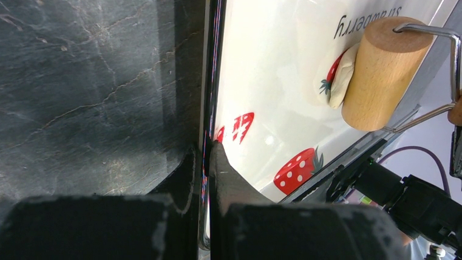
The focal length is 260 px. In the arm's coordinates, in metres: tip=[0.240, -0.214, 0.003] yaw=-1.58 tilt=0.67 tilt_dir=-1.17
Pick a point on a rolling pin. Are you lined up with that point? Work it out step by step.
Rolling pin: at (393, 50)
Going straight down, the gripper lands at: (200, 143)
Gap right in the picture: about 0.132 m
Gap up in the picture: about 0.036 m
Picture right, in the arm's axes = (cos(yaw), sin(yaw)) = (cos(-1.58), sin(-1.58)) = (-0.009, -1.000)
Picture up, in the arm's axes = (-sin(yaw), cos(yaw)) = (1.000, -0.009)
Move = gap right * picture right + gap up * picture up = 0.132 * (-0.009, -1.000) + 0.036 * (1.000, -0.009) = (0.035, -0.132) m
Goal = tip + move = (0.240, -0.214) + (0.035, -0.132) = (0.275, -0.346) m
Length of the move = sqrt(0.035^2 + (-0.132)^2) = 0.137 m
Lined up (within 0.02 m)? 0.137 >= 0.02, so no
